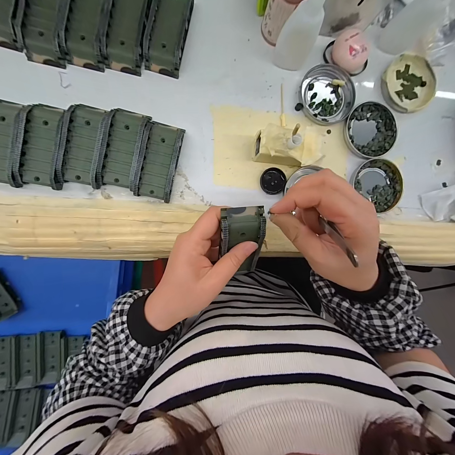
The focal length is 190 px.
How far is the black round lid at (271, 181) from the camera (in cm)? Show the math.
Endpoints: (273, 167), (273, 195)
Real size ≈ 3.8 cm
Size in the image = 195 - 167 = 28 px
Distance from the camera = focal length × real size / size in the image = 190 × 3.8 / 28 = 25.8 cm
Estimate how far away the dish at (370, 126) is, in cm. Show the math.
Endpoints: (370, 101), (370, 159)
Real size ≈ 8.3 cm
Size in the image = 159 - 101 = 58 px
Distance from the camera = focal length × real size / size in the image = 190 × 8.3 / 58 = 27.2 cm
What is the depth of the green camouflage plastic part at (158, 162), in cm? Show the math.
Endpoints: (168, 125), (152, 197)
Real size ≈ 9.3 cm
Size in the image = √((168 - 152)² + (197 - 125)²) = 74 px
Distance from the camera = focal length × real size / size in the image = 190 × 9.3 / 74 = 23.9 cm
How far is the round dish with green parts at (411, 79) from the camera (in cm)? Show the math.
Endpoints: (408, 53), (408, 113)
Real size ≈ 8.9 cm
Size in the image = 113 - 53 = 60 px
Distance from the camera = focal length × real size / size in the image = 190 × 8.9 / 60 = 28.2 cm
